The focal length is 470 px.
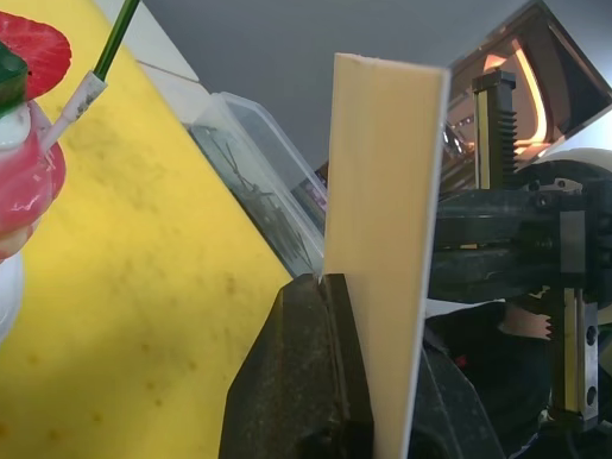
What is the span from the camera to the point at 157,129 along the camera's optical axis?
0.361 metres

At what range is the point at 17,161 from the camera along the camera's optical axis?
0.390 feet

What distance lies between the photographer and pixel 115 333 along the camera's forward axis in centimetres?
20.0

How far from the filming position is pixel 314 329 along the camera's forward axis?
0.226 feet

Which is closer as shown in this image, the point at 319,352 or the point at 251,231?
the point at 319,352

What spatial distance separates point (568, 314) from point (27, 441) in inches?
6.80

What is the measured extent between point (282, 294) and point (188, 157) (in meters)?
0.316

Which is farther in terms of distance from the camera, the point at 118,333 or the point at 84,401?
the point at 118,333

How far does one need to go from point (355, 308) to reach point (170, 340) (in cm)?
17.7

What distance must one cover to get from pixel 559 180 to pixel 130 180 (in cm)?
23.2

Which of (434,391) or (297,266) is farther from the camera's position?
(297,266)

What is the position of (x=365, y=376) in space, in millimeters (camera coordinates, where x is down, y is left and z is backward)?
(20, -8, -62)

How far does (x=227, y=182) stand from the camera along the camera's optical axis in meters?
0.412

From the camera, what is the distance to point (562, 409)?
145 mm

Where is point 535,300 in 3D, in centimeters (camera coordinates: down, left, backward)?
(2.3, -7.3, -14.9)

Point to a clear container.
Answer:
(259, 178)

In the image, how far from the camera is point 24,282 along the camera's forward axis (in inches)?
7.03

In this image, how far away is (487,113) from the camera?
5.87 inches
